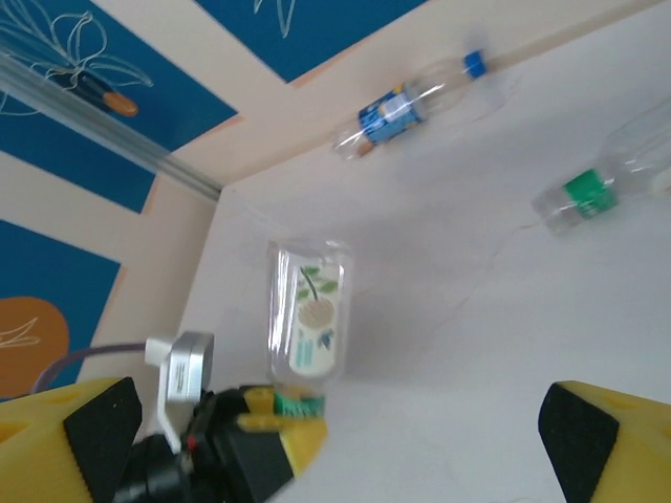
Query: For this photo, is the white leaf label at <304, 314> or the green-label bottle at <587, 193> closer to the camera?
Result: white leaf label
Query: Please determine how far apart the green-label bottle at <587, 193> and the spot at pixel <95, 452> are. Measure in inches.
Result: 14.9
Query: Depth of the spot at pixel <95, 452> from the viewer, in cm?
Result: 7.9
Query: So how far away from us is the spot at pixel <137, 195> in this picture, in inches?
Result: 33.1
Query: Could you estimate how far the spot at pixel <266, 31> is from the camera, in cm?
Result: 54.0
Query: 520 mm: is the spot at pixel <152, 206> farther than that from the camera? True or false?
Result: true
